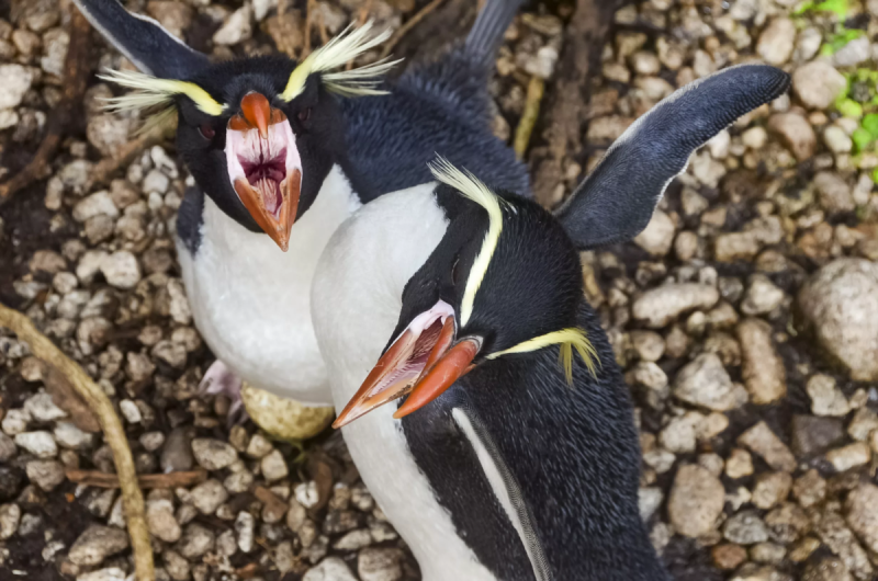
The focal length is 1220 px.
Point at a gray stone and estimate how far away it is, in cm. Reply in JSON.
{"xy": [673, 302], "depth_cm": 62.7}
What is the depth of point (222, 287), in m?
0.540
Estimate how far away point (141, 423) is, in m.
0.600
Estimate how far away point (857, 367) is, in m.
0.616
